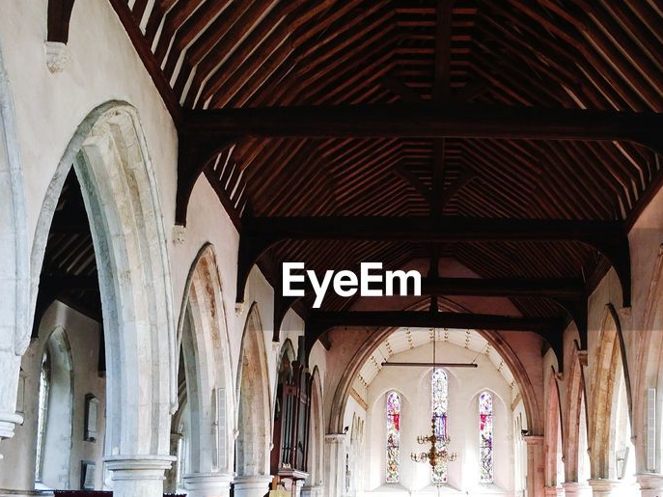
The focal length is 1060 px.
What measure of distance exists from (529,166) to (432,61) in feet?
6.38

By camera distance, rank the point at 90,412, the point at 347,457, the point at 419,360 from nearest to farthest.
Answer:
the point at 90,412 < the point at 347,457 < the point at 419,360

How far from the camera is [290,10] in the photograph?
836cm

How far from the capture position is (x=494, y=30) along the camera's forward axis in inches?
394

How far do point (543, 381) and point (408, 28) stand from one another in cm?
1163

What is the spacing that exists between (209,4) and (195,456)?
5.27 meters

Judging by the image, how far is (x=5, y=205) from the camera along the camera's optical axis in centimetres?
510

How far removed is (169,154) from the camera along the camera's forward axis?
8.43 metres

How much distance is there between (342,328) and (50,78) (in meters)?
16.7

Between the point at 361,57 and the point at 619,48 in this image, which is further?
the point at 361,57

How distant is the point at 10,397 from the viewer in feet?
16.4

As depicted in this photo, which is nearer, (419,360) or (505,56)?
(505,56)

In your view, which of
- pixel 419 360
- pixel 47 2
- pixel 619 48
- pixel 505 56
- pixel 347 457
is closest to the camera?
pixel 47 2

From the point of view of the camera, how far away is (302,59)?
31.4ft

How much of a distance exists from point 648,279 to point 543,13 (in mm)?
3014

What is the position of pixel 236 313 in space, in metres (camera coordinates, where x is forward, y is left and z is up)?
(11.52, 1.01, -0.70)

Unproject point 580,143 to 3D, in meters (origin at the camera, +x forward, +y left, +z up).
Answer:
(10.87, -2.59, 1.10)

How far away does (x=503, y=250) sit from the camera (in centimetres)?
1690

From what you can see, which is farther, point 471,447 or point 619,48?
point 471,447

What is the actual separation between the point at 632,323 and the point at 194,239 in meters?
4.82

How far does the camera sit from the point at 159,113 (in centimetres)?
808

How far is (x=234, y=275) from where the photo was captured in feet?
37.4

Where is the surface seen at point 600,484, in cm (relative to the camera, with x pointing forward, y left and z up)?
(1377, -358, -315)
